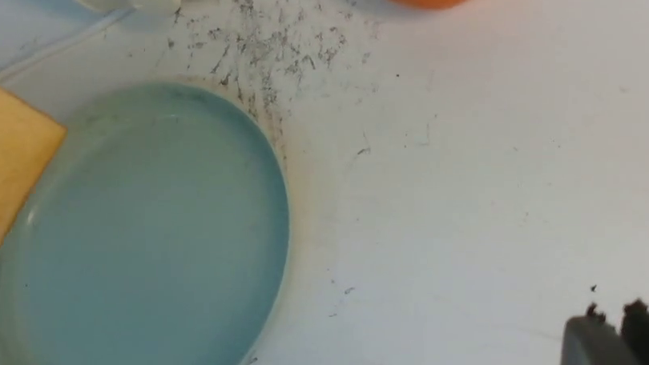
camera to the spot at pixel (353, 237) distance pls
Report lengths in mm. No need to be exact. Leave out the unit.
348

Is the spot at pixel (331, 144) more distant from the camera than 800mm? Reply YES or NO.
NO

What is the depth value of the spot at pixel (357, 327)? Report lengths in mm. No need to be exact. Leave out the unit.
331

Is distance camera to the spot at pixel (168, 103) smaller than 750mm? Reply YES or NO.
YES

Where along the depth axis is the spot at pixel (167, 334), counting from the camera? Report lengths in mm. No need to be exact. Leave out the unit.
365

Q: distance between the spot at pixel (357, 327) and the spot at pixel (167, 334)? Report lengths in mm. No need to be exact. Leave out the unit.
100

